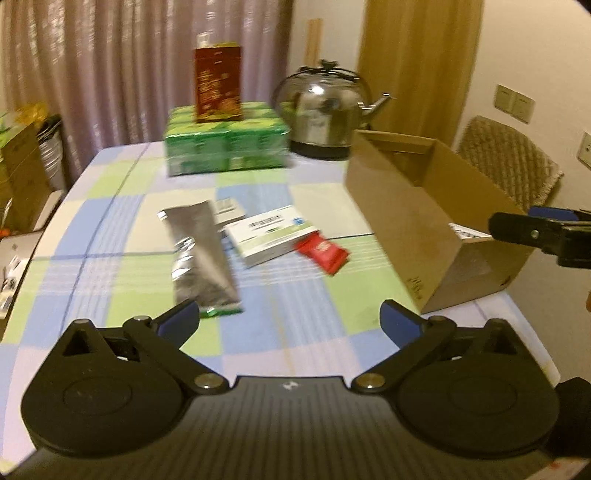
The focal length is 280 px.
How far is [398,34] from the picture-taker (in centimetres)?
62.3

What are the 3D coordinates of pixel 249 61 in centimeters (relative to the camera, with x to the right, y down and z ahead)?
(-23.9, -98.1, 127.3)

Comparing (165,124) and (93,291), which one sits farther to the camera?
(165,124)

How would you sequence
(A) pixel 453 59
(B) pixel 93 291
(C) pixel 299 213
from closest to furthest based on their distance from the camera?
(B) pixel 93 291 → (C) pixel 299 213 → (A) pixel 453 59

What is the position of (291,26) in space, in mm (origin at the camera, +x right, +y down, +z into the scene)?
(-9, -1179, 1187)

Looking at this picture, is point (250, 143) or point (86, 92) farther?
point (86, 92)

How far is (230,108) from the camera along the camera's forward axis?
0.541 meters

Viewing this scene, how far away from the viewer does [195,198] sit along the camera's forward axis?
1.601 ft

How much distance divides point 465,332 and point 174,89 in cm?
162.0

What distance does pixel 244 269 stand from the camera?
375mm

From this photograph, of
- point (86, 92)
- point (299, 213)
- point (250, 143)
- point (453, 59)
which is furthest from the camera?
point (86, 92)

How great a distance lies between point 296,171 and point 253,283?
1.102 ft

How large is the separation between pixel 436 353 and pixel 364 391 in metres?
0.032

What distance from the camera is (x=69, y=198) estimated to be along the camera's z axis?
0.438 meters

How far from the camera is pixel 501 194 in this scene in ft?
1.248

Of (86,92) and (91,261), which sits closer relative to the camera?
(91,261)

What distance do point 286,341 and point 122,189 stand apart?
17.51 inches

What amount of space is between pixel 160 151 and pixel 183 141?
172 millimetres

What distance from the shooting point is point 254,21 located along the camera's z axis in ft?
3.707

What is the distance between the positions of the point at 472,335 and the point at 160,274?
36.1 cm

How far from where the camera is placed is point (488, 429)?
0.036 metres

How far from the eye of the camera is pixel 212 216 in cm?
39.1

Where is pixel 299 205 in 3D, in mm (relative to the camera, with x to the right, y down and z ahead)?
(10, -64, 507)
